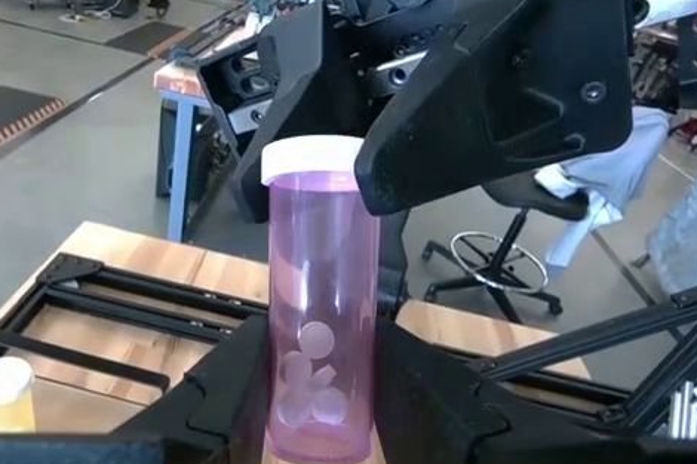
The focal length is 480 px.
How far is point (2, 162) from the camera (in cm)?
240.4
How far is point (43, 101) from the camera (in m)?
3.088
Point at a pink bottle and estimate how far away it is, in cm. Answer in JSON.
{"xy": [322, 335], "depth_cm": 9.6}
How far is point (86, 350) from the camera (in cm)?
53.6
